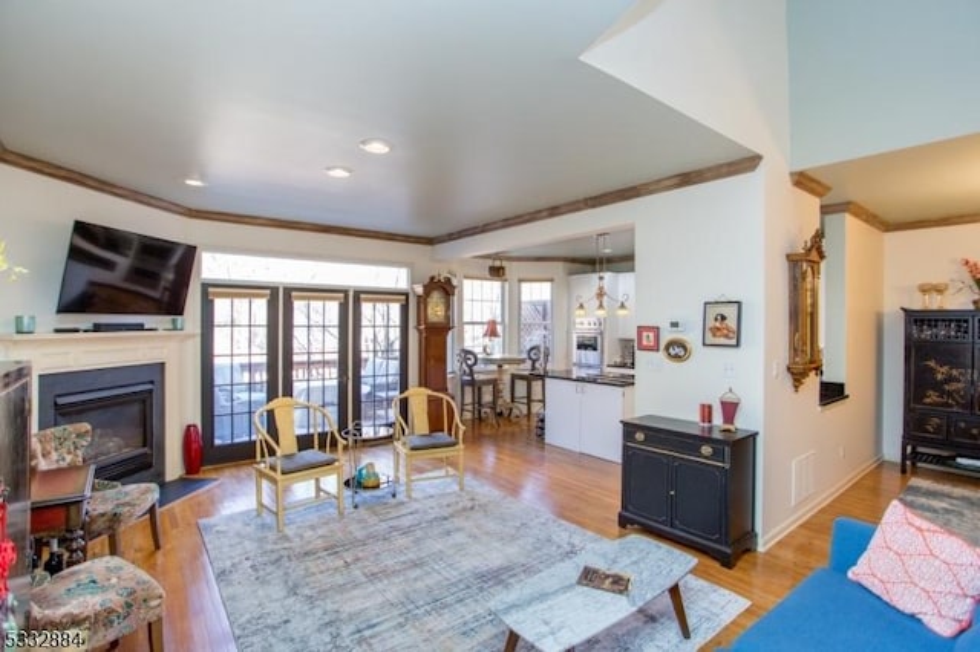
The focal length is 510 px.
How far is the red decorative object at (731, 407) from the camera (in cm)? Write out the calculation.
Opposite edges: (729, 387), (729, 431)
Actual span ≈ 30.4 cm
Span in pixels = 431 - 387 = 44 px
Depth = focal length * actual span / span in pixels = 510 * 30.4 / 44 = 352.4 cm
